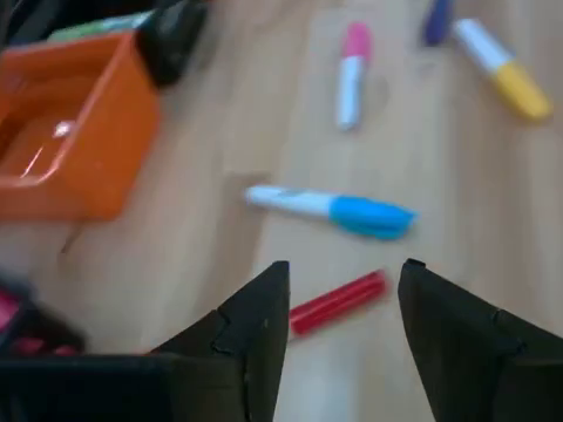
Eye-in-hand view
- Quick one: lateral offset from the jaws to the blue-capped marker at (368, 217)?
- right: 16 mm
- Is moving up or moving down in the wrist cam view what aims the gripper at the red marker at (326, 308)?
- down
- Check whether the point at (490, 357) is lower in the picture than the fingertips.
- yes
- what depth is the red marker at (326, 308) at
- 165 mm
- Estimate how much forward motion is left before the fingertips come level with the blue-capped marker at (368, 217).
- 67 mm
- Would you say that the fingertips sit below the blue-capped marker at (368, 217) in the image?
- yes
